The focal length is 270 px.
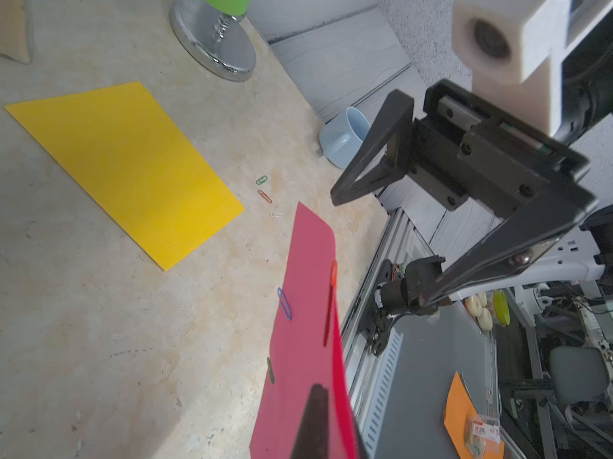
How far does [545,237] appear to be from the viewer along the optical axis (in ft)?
0.393

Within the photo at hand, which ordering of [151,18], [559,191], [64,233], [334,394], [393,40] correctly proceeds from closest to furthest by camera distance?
[334,394]
[559,191]
[64,233]
[151,18]
[393,40]

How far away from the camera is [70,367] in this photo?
0.239 m

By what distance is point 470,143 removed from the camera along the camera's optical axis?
150 mm

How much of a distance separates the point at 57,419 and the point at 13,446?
0.025m

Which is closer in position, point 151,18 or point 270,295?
point 270,295

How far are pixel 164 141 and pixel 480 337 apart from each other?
976 mm

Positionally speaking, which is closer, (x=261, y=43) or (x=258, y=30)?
(x=261, y=43)

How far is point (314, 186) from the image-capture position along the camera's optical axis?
0.547m

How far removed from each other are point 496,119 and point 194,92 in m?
0.429

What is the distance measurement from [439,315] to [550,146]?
658mm

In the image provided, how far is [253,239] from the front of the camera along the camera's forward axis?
0.408 metres

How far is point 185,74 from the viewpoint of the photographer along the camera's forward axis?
44.1 centimetres

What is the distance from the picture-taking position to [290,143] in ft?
1.796

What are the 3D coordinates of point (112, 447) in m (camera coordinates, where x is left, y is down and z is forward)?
(0.171, 0.180, 0.235)

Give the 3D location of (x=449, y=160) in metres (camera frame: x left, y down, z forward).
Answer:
(-0.098, -0.043, 0.179)

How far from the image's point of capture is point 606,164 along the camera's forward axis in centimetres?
51.2

